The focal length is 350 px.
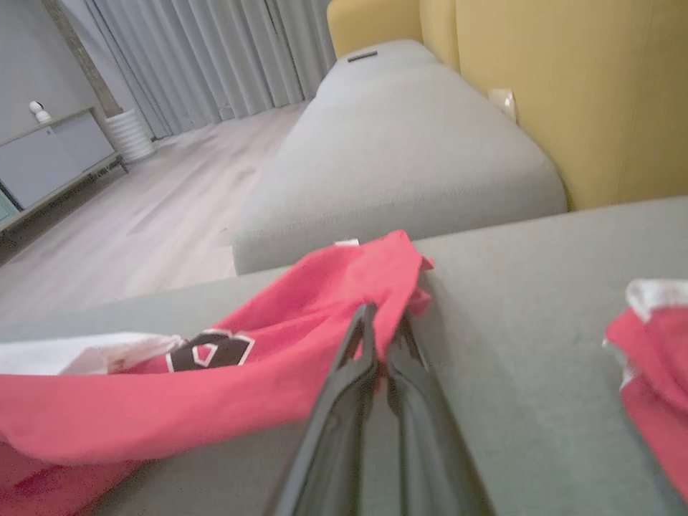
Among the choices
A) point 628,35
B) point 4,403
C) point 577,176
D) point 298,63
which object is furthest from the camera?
point 298,63

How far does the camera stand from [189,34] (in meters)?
3.388

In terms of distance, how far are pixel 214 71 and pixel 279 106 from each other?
644 millimetres

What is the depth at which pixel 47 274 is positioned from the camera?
1.648m

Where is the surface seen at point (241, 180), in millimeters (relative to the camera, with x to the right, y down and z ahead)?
(-545, -415, 2003)

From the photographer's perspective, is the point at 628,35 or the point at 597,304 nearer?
the point at 597,304

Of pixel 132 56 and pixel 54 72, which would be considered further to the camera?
pixel 132 56

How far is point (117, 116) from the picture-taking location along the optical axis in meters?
3.015

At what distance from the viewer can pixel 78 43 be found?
2.886m

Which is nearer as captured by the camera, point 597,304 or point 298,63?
point 597,304

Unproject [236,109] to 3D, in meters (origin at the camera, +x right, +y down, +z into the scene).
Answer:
(-1.048, -1.453, 3.688)

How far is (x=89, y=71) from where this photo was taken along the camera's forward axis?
2951mm

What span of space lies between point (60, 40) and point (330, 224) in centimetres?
360.9

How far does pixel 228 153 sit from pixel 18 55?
1573 millimetres

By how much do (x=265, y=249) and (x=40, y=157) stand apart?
241.6 centimetres

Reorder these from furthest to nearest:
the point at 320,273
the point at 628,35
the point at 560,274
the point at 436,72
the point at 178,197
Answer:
1. the point at 178,197
2. the point at 436,72
3. the point at 628,35
4. the point at 320,273
5. the point at 560,274

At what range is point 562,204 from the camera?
0.523 m

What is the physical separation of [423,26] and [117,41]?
2.875 meters

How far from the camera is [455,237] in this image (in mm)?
362

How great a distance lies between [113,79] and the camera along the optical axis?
3.472 m

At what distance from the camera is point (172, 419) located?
0.147m

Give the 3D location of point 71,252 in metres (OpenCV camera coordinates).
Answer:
(-1.300, -0.022, 1.792)

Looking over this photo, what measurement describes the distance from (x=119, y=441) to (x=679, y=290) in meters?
0.262
